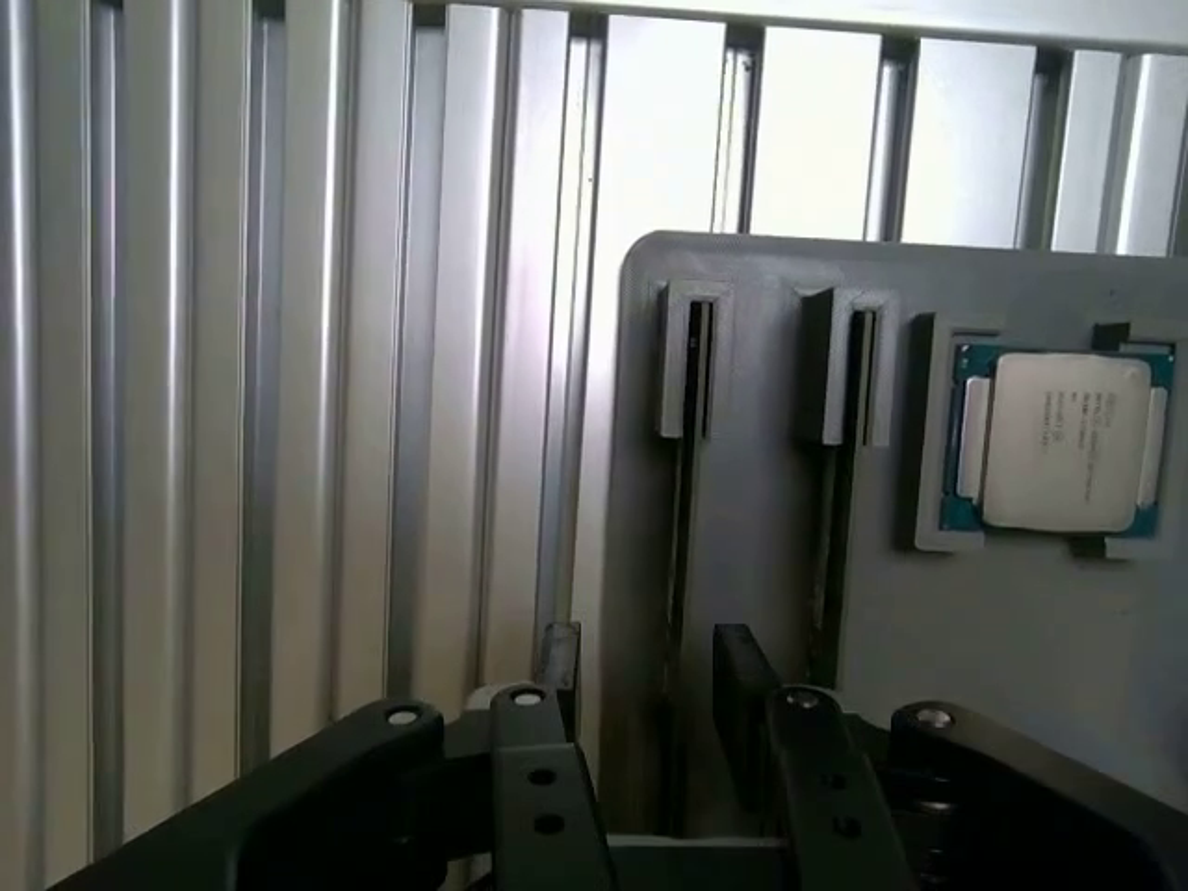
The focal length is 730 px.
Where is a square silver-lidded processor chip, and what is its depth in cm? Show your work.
Position in the image: (1066, 409)
Opposite edges: (1057, 532), (1075, 354)
Size in the image = √((1075 − 1057)² + (532 − 354)²) = 179 px
Real size ≈ 4.2 cm
Depth = focal length × real size ÷ size in the image = 730 × 4.2 ÷ 179 = 17.1 cm
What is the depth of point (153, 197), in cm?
18.7
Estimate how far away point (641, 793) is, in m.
0.193
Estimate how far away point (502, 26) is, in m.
0.184
